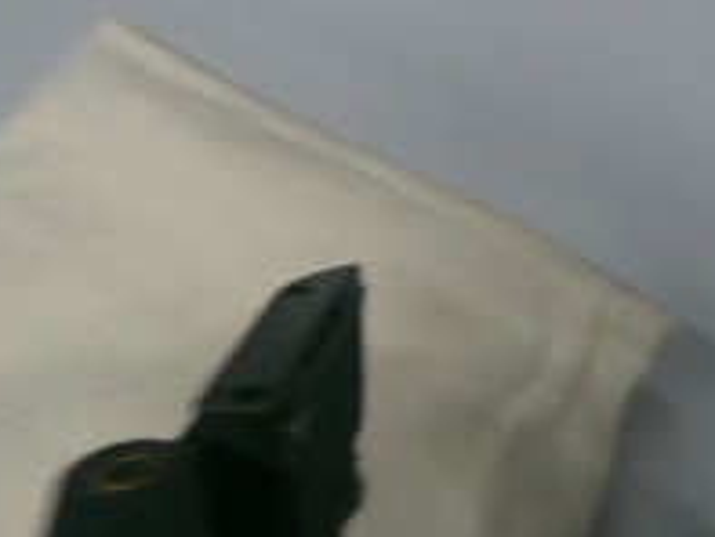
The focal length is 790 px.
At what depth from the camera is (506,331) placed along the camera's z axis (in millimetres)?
148

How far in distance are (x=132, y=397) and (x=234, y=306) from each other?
0.03 meters

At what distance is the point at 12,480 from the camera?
0.507 feet

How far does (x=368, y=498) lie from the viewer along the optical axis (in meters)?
0.14

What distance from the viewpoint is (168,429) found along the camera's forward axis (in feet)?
0.50

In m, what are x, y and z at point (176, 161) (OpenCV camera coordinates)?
(-0.038, -0.023, 0.180)

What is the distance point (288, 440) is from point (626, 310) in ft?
0.31

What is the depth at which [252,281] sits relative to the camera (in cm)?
16.3

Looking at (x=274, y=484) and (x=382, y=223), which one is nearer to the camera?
(x=274, y=484)

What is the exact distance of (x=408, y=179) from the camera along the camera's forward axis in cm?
16.6

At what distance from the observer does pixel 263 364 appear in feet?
0.26

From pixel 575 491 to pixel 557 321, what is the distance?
32 mm

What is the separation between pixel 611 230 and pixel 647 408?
3.7cm

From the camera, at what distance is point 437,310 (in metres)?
0.15

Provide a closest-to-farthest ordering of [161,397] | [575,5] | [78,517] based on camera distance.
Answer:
[78,517], [161,397], [575,5]

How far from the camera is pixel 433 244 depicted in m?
0.16

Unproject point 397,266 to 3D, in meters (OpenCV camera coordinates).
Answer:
(0.008, 0.000, 0.158)

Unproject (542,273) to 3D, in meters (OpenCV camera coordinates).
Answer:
(0.037, 0.001, 0.152)

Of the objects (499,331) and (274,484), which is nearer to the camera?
(274,484)

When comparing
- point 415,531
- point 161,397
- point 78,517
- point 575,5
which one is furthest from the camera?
point 575,5

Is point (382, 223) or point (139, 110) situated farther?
point (139, 110)
